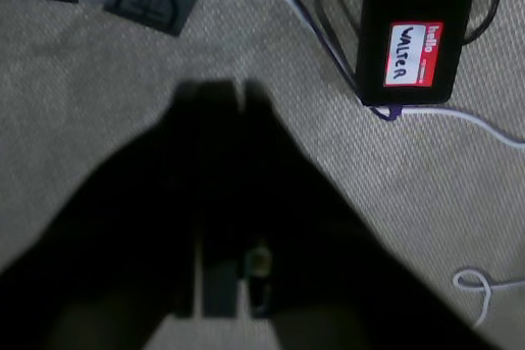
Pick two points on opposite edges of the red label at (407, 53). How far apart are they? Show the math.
Actual span: about 5.4 cm
Edge pixels: (389, 50), (437, 58)
Apparent span = sqrt((437 - 389)^2 + (58 - 50)^2) = 49 px
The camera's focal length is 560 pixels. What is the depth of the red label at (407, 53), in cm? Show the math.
Depth = focal length * actual span / apparent span = 560 * 5.4 / 49 = 61.7 cm
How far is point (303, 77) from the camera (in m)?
0.69
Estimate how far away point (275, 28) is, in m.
0.65
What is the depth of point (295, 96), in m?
0.70
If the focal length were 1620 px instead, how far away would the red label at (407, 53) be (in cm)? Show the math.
Depth = focal length * actual span / apparent span = 1620 * 5.4 / 49 = 178.5 cm
